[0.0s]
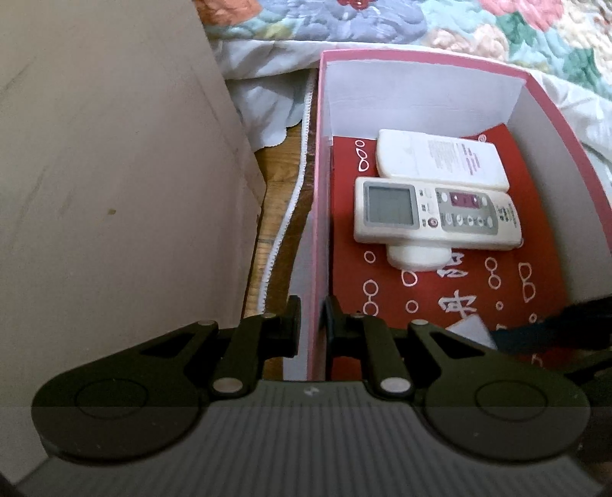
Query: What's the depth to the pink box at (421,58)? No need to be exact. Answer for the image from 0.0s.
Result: Around 8 in.
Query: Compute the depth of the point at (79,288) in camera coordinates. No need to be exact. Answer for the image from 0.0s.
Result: Its depth is about 3 in.
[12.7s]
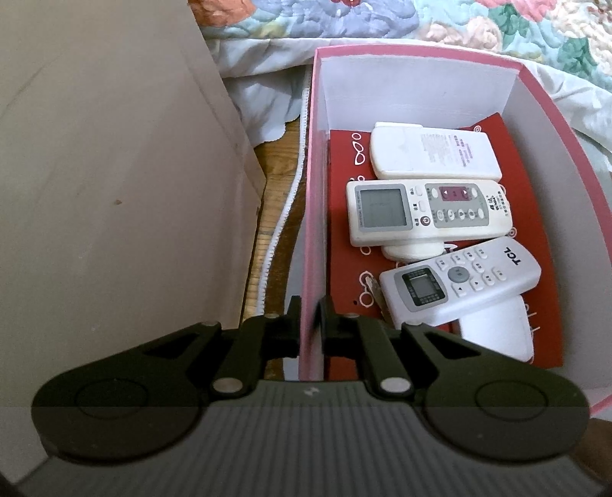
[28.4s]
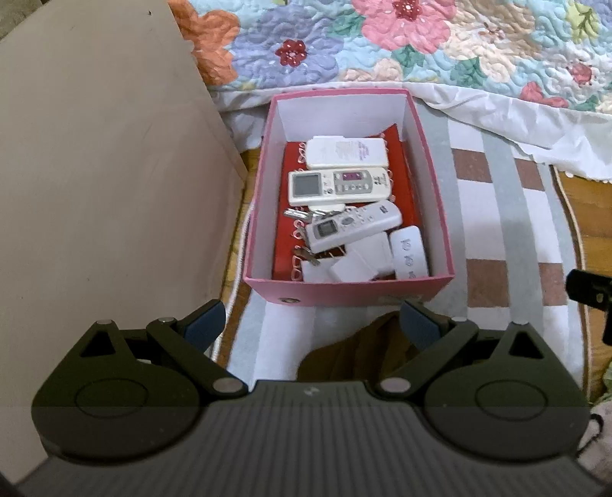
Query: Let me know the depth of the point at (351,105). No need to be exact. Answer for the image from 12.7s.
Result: Roughly 10 in.
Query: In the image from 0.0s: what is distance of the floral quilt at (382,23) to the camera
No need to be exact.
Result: Looks like 8 in.
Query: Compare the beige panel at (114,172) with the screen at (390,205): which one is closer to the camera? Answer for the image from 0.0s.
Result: The beige panel is nearer the lens.
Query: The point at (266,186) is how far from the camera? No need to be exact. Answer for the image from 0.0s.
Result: About 11 in.
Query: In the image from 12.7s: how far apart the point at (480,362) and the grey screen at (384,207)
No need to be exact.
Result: Just about 6 in.
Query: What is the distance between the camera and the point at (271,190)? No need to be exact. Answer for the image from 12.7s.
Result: It's about 11 in away.
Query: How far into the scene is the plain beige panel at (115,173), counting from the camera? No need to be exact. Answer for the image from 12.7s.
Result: Close to 4 in.
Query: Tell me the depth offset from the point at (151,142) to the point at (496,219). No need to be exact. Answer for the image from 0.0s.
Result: Depth difference is 3 in.
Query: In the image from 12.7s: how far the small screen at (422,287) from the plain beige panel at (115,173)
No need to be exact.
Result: That's roughly 8 in.
